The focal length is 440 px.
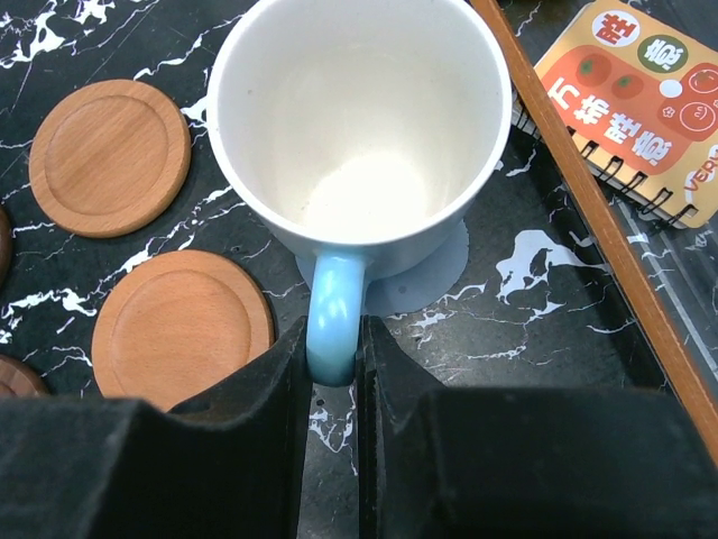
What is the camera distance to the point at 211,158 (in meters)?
0.24

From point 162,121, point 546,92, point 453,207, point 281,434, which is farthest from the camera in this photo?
point 162,121

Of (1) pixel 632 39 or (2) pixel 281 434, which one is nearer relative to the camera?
(2) pixel 281 434

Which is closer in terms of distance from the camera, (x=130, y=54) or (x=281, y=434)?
(x=281, y=434)

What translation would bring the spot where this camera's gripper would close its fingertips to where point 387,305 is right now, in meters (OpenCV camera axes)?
(0.021, -0.001, 0.062)

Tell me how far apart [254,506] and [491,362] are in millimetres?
158

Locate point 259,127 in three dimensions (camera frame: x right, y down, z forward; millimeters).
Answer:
(-31, -45, 137)

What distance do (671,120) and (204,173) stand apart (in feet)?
0.75

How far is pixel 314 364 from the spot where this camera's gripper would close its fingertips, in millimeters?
35

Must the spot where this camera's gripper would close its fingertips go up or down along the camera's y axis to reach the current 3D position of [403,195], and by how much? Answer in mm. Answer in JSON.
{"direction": "up", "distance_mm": 45}

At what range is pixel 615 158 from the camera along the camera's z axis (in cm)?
20.2

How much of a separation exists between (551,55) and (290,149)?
5.89 inches

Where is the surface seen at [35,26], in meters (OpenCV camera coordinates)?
(-0.196, -0.149, 0.264)

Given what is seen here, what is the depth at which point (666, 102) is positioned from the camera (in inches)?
7.96

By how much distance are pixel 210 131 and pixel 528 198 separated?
0.523ft

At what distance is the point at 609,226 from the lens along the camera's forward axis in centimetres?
17.9

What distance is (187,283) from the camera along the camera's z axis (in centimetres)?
21.6

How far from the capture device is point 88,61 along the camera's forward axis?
0.26 metres

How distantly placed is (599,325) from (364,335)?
0.14 m

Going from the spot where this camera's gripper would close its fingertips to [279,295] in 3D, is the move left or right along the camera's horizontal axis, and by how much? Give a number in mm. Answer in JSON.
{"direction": "left", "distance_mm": 31}

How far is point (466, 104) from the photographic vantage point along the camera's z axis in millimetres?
131

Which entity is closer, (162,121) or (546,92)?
(546,92)

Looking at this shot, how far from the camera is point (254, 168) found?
13.2cm

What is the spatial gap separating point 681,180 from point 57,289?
1.009 ft

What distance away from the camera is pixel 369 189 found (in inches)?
6.45

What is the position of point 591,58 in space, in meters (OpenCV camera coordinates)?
(0.113, -0.104, 0.212)

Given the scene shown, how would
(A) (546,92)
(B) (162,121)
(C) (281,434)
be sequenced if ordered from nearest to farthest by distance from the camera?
(C) (281,434) < (A) (546,92) < (B) (162,121)
